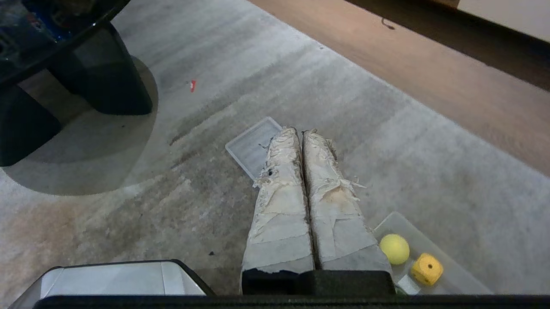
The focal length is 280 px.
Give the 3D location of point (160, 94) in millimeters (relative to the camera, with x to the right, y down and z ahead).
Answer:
(-451, -242, 1081)

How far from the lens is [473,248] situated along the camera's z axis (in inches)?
25.38

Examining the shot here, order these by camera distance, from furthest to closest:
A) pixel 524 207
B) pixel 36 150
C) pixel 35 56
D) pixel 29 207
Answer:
pixel 36 150 → pixel 29 207 → pixel 524 207 → pixel 35 56

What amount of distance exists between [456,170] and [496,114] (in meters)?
0.27

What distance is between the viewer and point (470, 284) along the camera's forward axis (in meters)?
0.56

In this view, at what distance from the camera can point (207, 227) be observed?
0.76m

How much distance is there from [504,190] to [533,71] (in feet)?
1.66

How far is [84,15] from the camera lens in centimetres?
60.3

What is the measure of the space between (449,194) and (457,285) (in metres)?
0.23

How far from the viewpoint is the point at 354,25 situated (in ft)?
3.88

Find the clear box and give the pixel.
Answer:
[446, 275]

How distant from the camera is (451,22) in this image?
3.647 feet

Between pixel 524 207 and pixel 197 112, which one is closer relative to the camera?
pixel 524 207

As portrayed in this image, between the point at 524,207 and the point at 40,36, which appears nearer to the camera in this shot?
the point at 40,36

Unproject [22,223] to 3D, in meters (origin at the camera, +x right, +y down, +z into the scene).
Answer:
(-0.772, 0.205, 0.837)

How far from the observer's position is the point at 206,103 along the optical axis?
1.02m

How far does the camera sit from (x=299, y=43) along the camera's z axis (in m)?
1.15

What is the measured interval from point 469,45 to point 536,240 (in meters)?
0.73
